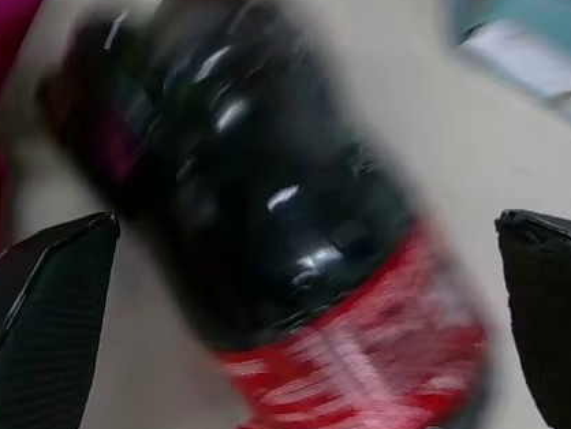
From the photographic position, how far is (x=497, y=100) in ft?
0.797

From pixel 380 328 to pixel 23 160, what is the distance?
0.261 ft

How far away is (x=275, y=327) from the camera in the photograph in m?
0.097

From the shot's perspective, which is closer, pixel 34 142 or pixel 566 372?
pixel 566 372

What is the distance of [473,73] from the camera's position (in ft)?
0.773

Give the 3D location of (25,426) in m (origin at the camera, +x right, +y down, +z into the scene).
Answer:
(-0.031, 0.026, 0.064)

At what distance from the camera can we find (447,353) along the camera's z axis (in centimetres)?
10.5

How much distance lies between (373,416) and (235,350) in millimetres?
27

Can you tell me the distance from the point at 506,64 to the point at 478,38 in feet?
0.073

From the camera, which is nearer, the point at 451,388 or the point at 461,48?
the point at 451,388

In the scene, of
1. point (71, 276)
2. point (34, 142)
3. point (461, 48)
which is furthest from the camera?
point (461, 48)

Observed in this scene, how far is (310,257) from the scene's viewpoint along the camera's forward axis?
9.7cm

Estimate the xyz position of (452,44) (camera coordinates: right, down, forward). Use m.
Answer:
(0.072, -0.073, 0.231)

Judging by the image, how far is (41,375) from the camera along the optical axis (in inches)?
2.67

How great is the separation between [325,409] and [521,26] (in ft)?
0.660

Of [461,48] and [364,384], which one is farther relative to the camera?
[461,48]

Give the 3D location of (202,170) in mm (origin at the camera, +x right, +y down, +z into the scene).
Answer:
(-15, -8, 100)

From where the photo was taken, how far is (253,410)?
102 mm

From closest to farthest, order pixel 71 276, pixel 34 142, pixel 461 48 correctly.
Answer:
pixel 71 276 → pixel 34 142 → pixel 461 48

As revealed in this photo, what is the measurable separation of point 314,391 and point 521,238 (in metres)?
0.044

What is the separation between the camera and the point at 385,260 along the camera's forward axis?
0.103 metres

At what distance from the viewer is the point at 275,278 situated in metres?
0.096

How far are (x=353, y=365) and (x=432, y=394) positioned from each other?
0.017m
